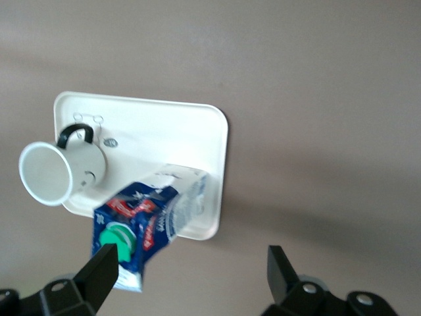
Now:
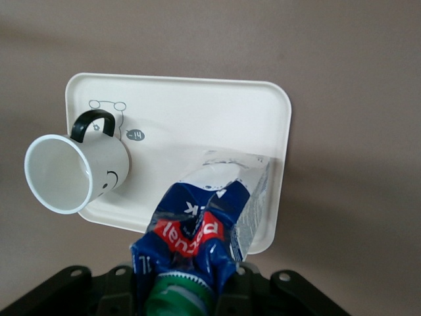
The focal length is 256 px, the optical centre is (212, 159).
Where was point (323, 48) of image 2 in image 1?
[251, 80]
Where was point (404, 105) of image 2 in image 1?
[311, 126]
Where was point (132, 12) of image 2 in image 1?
[108, 46]
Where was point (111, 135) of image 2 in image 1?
[90, 142]
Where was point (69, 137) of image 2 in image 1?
[55, 144]
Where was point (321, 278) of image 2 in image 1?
[256, 260]
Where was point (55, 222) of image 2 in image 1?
[44, 214]
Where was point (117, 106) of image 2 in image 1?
[96, 119]
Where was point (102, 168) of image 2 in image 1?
[81, 169]
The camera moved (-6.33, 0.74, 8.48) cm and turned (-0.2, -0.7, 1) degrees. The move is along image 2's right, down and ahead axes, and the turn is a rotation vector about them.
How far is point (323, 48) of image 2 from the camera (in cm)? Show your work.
Match in image 1: (251, 80)
Lens distortion: small
With the camera's turn undone = (251, 80) rotated by (0.2, 0.7, -1) degrees = (253, 78)
Disparity in x = 253 - 323 = -70 px
Pixels from centre = 253 - 212 = 41 px
Depth = (focal length * move right - pixels from centre * move ahead) / disparity = (256 * (-6.33) - 41 * 8.48) / (-70) = (-1620.48 - 347.68) / (-70) = -1968.16 / (-70) = 28.1 cm
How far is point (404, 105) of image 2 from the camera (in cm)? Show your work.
Match in image 1: (311, 126)
Lens distortion: small
With the camera's turn undone = (311, 126) rotated by (0.2, 0.7, -1) degrees = (314, 123)
Disparity in x = 314 - 404 = -90 px
Pixels from centre = 314 - 212 = 102 px
Depth = (focal length * move right - pixels from centre * move ahead) / disparity = (256 * (-6.33) - 102 * 8.48) / (-90) = (-1620.48 - 864.96) / (-90) = -2485.44 / (-90) = 27.6 cm
